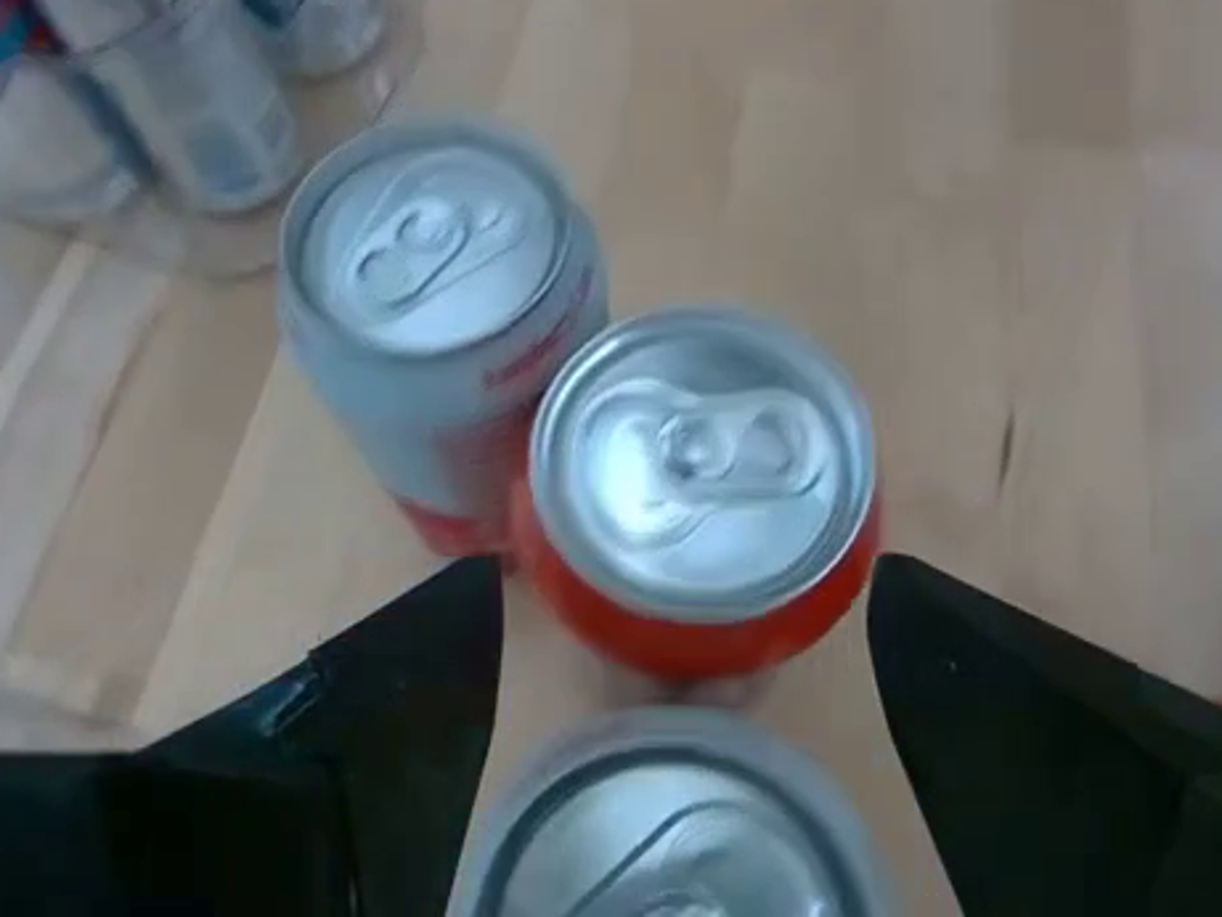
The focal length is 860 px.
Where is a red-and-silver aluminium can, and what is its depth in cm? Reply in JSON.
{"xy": [444, 266], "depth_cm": 15.3}
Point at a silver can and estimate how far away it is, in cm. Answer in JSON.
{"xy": [671, 820], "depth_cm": 11.7}
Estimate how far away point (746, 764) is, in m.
0.119
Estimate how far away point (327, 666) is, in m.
0.075
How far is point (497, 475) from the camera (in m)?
0.177
